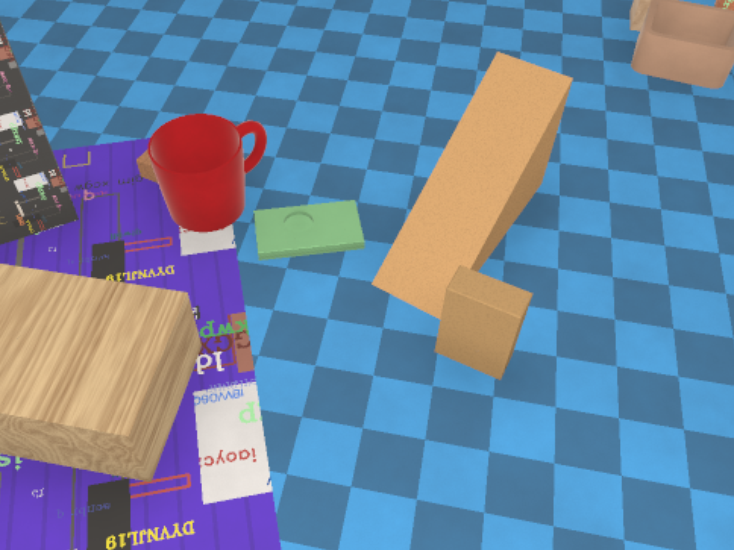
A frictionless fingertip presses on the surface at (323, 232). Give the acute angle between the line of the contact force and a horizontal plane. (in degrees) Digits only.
90
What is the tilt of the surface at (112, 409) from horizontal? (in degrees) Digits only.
0
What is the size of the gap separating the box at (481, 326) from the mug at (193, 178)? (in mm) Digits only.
189
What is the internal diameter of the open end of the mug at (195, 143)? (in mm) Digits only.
67
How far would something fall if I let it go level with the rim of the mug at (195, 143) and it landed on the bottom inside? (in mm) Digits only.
63
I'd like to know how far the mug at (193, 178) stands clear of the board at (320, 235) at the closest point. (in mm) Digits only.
11
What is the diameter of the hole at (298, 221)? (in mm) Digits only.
23
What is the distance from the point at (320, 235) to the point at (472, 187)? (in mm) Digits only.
121
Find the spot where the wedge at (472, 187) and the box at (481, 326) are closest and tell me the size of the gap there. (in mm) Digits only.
8
